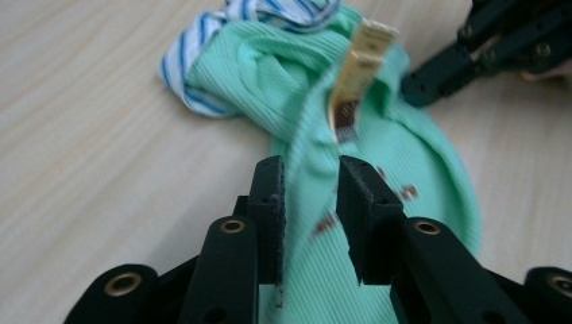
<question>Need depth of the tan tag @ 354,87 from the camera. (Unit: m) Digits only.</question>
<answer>0.147</answer>
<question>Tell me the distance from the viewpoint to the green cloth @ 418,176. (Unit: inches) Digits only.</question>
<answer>7.2</answer>
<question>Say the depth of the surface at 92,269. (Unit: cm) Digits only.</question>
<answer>13.8</answer>
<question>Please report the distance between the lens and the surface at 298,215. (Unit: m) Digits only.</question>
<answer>0.135</answer>
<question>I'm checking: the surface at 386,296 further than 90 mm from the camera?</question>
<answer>yes</answer>
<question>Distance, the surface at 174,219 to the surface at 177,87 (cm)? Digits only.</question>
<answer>7.6</answer>
